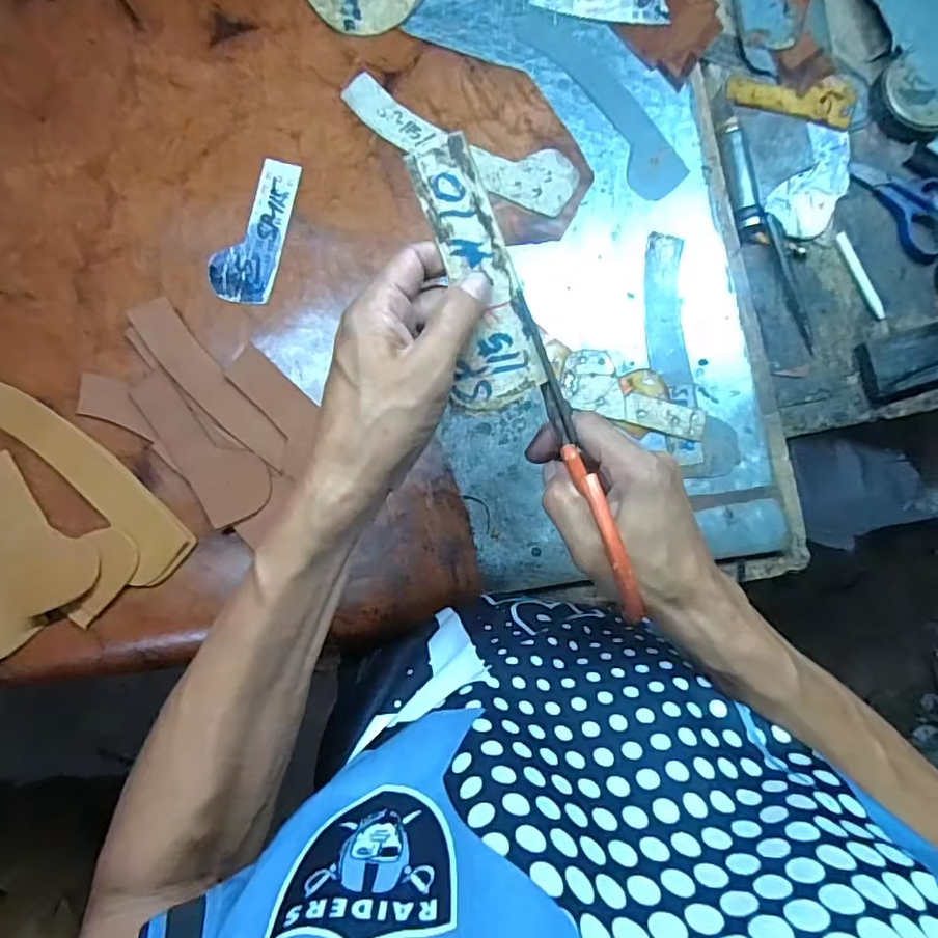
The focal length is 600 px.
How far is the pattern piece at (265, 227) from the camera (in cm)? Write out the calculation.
Endpoints: (272, 159), (232, 303)
Physical size ≈ 12.3 cm
Apparent size = √((272 - 232)² + (303 - 159)²) = 149 px
Depth = focal length · physical size / apparent size = 600 · 12.3 / 149 = 49.5 cm
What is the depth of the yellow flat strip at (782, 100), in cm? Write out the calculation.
Endpoints: (727, 78), (854, 108)
Physical size ≈ 12.1 cm
Apparent size = √((854 - 727)² + (108 - 78)²) = 130 px
Depth = focal length · physical size / apparent size = 600 · 12.1 / 130 = 55.8 cm
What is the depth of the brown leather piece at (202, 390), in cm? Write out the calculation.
Endpoints: (141, 305), (281, 470)
Physical size ≈ 17.2 cm
Apparent size = √((281 - 141)² + (470 - 305)²) = 216 px
Depth = focal length · physical size / apparent size = 600 · 17.2 / 216 = 47.8 cm
